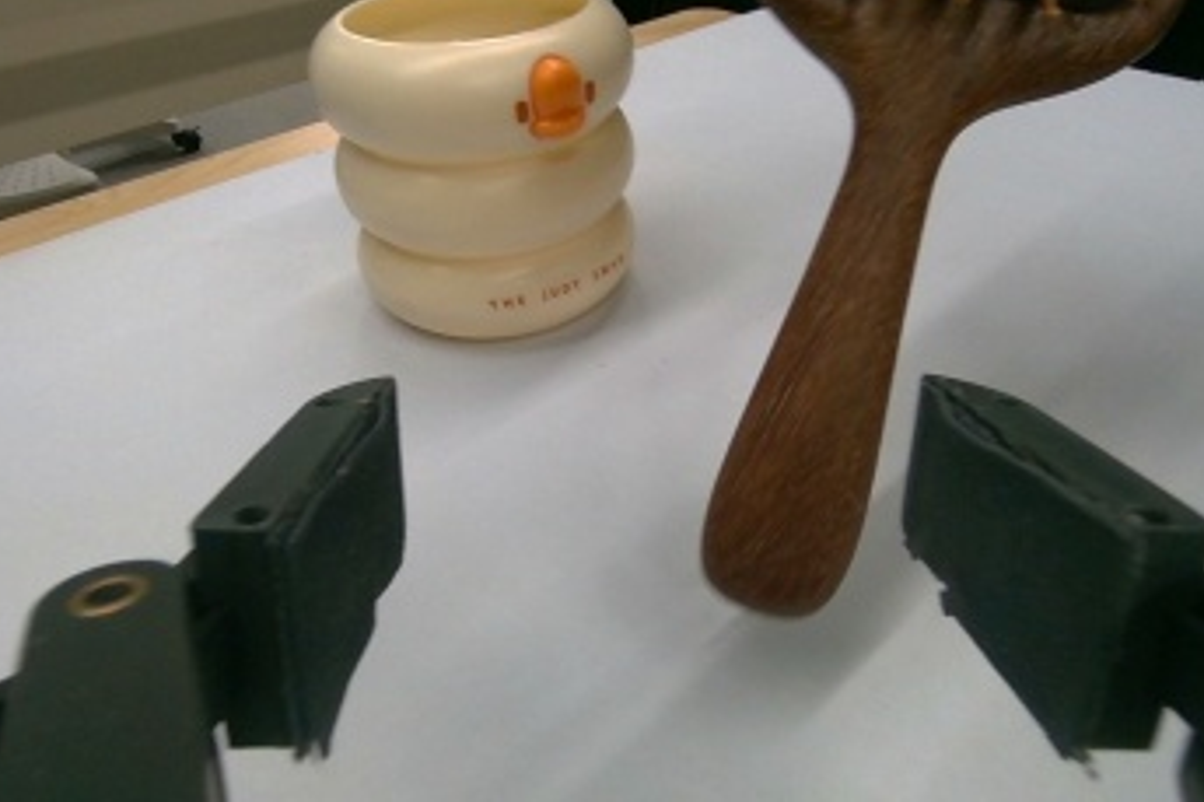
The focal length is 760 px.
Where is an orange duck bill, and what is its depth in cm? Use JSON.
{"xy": [554, 96], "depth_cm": 20.9}
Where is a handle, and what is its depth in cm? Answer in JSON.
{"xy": [810, 436], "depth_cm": 13.8}
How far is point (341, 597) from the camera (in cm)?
8.0
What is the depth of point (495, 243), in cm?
23.8
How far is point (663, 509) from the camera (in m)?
0.21
